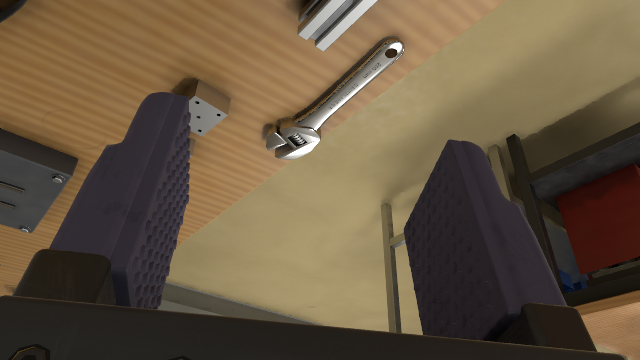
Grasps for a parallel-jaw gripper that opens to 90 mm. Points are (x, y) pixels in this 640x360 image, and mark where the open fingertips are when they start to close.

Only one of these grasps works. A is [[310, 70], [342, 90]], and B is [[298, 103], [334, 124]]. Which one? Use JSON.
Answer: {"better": "B", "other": "finger_hits_object"}

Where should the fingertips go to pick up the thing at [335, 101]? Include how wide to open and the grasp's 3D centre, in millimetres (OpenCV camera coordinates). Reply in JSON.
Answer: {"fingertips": [[315, 91], [344, 111]], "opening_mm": 44, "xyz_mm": [11, -84, 497]}

